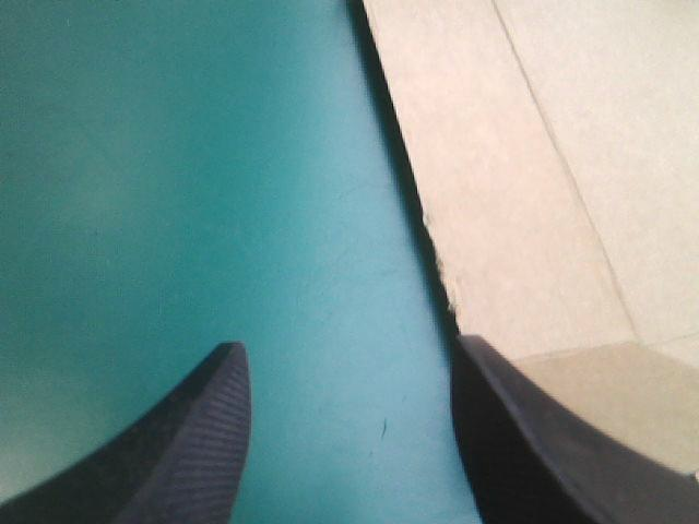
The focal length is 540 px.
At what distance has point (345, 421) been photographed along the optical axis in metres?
0.24

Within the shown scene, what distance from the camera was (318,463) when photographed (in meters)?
0.23

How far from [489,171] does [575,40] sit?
0.13 meters

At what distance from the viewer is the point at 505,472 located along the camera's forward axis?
8.7 cm

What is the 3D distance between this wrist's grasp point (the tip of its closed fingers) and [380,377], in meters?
0.14

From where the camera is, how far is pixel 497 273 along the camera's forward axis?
277 mm

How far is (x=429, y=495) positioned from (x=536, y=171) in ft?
0.59

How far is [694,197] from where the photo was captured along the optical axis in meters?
0.32

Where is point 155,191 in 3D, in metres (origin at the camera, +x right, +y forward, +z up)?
(-0.097, 0.278, 0.022)

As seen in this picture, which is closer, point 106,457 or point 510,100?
point 106,457

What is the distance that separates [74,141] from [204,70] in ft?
0.27

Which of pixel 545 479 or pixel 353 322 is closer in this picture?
pixel 545 479

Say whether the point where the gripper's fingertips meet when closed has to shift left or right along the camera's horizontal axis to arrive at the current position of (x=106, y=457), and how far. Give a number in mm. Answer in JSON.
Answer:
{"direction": "left", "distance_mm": 34}

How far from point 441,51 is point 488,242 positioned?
0.13m

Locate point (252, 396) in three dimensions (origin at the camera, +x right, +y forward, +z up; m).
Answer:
(-0.041, 0.242, -0.072)

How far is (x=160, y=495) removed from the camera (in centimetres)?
6.8

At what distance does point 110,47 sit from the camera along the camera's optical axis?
31.1 cm

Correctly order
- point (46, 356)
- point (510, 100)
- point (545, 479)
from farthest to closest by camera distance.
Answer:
point (510, 100), point (46, 356), point (545, 479)

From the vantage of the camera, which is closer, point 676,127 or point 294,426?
point 294,426

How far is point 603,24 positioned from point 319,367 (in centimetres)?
30.1

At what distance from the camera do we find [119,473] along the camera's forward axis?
0.07m

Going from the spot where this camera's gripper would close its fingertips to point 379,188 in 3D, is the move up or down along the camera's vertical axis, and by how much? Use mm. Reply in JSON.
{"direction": "up", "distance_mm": 57}

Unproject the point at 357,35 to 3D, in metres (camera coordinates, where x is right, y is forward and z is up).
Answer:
(0.008, 0.340, 0.126)

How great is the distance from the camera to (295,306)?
262mm

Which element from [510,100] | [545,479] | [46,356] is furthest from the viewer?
[510,100]

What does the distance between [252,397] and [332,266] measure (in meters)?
0.07

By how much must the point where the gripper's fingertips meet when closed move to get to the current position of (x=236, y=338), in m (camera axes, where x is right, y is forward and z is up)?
(-0.052, 0.132, -0.017)
